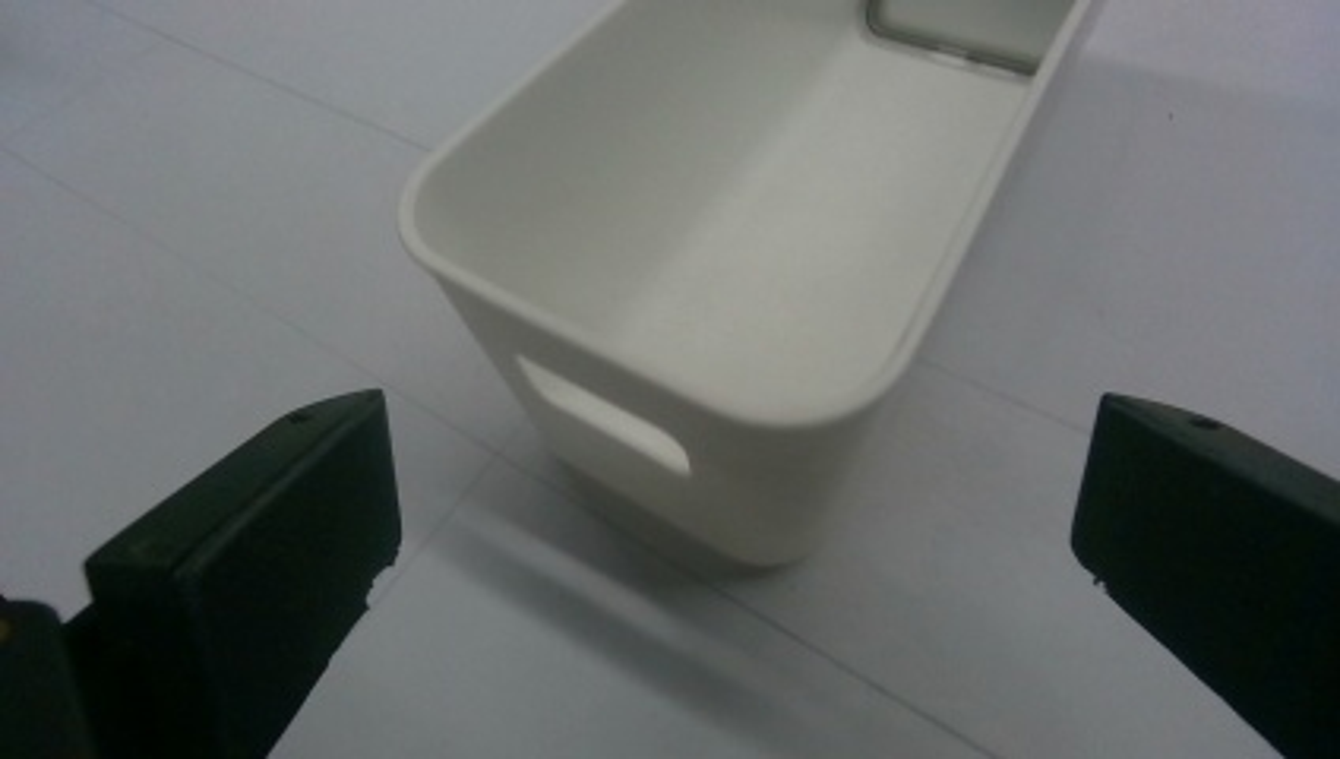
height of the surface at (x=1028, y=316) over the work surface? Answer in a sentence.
Its height is 0.0 cm.
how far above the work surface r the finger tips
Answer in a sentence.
The tips are 8.8 cm up.
